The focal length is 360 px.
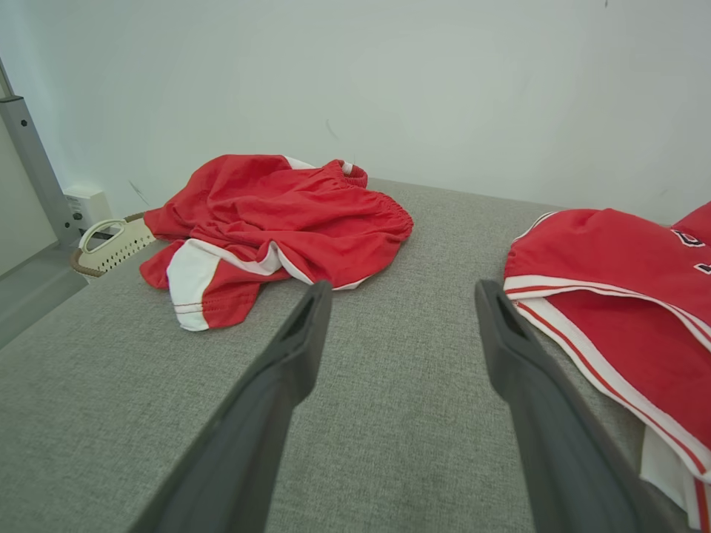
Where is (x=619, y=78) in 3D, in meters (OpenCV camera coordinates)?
(0.369, -0.264, 0.452)

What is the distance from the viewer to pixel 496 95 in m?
0.509

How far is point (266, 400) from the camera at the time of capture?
0.074 m

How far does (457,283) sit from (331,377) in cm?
11.4

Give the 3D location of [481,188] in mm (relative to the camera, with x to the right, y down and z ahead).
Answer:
(210, -131, 584)

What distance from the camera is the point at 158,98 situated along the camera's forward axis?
666mm

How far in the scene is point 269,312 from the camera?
24.7 centimetres

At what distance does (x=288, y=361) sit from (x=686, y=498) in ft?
0.637

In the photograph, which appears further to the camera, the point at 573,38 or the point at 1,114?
the point at 1,114

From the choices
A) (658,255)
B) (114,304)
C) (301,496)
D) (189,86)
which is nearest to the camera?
(301,496)

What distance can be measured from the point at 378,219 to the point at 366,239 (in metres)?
0.037

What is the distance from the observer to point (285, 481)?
17.0 cm

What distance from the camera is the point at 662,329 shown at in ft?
0.617

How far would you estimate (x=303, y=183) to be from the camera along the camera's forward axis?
340mm

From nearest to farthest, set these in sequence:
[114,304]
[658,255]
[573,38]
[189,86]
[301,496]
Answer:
1. [301,496]
2. [658,255]
3. [114,304]
4. [573,38]
5. [189,86]

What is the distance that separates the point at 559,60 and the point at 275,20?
42.4 cm

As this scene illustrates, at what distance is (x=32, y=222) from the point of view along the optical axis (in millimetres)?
753

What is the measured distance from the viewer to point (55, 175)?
0.760 m

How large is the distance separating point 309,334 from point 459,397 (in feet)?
0.440

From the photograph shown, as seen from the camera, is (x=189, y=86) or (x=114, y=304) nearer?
(x=114, y=304)

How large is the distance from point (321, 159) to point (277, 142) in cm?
8.3

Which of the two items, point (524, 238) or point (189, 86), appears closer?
point (524, 238)

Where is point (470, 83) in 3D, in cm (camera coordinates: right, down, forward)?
(17.0, -27.3, 51.3)
